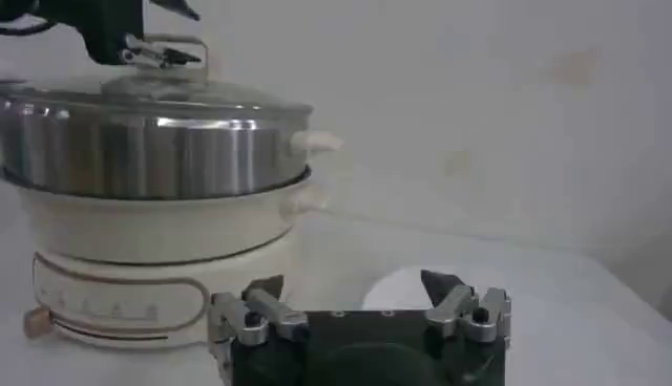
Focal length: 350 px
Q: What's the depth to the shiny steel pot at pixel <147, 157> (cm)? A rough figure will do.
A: Roughly 26 cm
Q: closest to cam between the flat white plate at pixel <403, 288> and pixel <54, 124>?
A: Pixel <54, 124>
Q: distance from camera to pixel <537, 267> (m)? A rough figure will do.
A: Roughly 0.57 m
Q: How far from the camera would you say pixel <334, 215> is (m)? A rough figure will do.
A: Roughly 0.71 m
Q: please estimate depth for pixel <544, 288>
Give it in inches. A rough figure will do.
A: Roughly 20 in
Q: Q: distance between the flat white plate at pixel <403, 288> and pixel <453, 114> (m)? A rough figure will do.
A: Roughly 0.35 m
